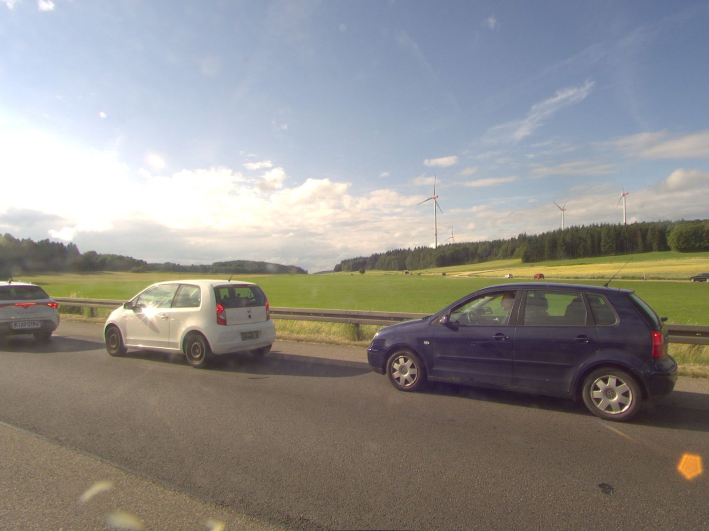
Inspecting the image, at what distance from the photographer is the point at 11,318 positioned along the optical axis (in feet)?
32.9

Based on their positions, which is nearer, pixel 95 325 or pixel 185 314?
pixel 185 314

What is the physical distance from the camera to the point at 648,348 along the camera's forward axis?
14.1 feet

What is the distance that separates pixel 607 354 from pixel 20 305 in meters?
11.8

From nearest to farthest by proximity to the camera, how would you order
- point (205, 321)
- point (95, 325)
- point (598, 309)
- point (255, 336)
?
point (598, 309)
point (205, 321)
point (255, 336)
point (95, 325)

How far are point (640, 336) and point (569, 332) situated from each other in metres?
0.68

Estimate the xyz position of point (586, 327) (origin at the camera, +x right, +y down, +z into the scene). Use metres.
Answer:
(2.54, 0.66, 4.64)

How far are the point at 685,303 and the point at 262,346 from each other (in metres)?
43.9

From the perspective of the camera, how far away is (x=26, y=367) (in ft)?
24.4

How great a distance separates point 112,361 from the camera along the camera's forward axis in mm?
8137

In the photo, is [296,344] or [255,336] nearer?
[255,336]

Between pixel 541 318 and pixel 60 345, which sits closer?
pixel 541 318

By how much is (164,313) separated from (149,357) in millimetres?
1145

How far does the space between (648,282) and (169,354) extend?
89.5m

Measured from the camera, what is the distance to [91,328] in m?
13.5

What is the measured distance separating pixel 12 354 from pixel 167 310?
3504mm

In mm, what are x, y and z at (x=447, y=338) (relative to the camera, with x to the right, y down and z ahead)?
(1181, 886, 5431)

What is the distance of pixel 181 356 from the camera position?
28.2 ft

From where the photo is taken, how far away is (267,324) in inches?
326

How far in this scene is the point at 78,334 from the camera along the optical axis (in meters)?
12.1

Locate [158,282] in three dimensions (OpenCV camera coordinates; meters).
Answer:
(-3.68, 0.32, 8.35)

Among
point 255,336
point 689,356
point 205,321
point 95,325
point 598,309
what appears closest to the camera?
point 598,309

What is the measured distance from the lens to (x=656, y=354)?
4.35m
